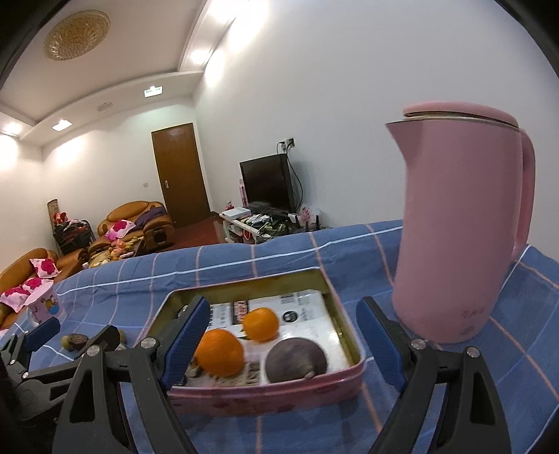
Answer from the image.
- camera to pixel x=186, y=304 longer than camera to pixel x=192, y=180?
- No.
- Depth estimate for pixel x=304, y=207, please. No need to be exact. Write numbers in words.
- One thousand five hundred forty-five millimetres.
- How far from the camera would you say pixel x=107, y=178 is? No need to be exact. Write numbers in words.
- Three thousand eight millimetres.
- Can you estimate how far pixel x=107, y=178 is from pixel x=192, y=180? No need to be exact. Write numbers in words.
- One thousand eight hundred fifty-six millimetres.
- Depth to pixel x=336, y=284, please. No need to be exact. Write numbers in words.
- Two hundred seventy-six millimetres.
